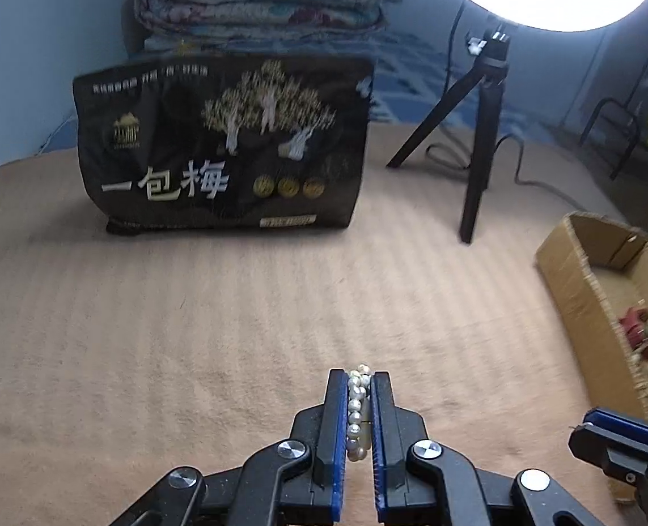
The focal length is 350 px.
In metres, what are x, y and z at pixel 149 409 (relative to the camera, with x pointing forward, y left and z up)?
(0.188, 0.113, -0.090)

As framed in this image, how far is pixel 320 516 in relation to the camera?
0.206 ft

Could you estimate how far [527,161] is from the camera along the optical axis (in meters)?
0.478

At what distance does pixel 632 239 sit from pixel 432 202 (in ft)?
0.811

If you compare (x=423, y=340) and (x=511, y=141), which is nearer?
(x=423, y=340)

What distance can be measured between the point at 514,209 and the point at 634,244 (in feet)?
0.534

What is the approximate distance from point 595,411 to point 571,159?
61.1 cm

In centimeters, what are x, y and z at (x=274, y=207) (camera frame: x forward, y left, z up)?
(28.3, 4.1, 4.6)

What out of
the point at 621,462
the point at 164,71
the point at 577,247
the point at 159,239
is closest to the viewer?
the point at 621,462

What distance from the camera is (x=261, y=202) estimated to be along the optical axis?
11.00 inches

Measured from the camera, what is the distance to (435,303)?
0.267 metres

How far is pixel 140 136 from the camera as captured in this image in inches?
9.24

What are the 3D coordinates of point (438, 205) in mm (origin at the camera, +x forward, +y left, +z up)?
(358, -122, 63)

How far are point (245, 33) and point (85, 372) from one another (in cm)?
95.1

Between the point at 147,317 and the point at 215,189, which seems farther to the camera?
the point at 215,189

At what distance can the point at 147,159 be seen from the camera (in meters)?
0.246

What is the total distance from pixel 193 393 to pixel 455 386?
17.6 centimetres

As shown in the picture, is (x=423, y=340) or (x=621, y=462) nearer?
(x=621, y=462)

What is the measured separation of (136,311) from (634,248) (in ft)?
1.675

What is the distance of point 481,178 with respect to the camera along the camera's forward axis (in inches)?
11.97

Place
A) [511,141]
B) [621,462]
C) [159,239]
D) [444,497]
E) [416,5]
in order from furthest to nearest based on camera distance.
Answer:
[416,5], [511,141], [159,239], [621,462], [444,497]

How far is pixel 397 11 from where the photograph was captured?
47.54 inches

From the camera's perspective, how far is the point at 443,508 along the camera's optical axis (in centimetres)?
5.6
